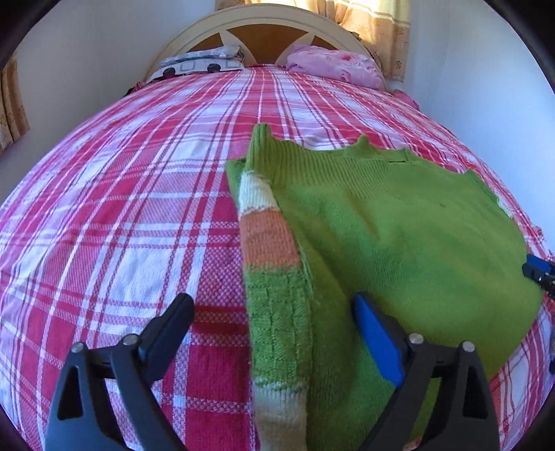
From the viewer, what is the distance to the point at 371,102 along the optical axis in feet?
1.793

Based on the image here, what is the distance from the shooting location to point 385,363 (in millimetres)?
62

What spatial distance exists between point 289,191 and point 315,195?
2.0 centimetres

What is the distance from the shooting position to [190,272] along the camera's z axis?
0.427 feet

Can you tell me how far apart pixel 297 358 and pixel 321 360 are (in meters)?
0.012

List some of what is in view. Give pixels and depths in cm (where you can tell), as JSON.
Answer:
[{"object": "pink pillow", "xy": [332, 64], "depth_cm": 87.2}, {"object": "grey patterned pillow", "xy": [201, 62], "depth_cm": 89.9}, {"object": "small green knitted sweater", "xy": [398, 228], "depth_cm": 11.9}, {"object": "cream headboard", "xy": [263, 24]}]

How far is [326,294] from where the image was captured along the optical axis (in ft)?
0.312

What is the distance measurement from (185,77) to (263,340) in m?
1.227

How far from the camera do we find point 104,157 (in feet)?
0.776

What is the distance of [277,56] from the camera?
1115 millimetres

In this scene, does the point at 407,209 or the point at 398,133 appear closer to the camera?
the point at 407,209

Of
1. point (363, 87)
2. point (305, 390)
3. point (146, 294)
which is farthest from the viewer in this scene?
point (363, 87)

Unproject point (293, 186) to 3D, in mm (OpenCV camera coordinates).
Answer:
(17, -37, 156)

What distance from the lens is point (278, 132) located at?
10.92 inches

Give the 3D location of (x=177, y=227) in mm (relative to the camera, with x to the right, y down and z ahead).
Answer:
(-73, -7, 154)

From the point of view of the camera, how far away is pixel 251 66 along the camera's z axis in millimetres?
1076

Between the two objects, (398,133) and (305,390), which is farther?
(398,133)

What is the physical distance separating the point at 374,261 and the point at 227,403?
0.355 feet
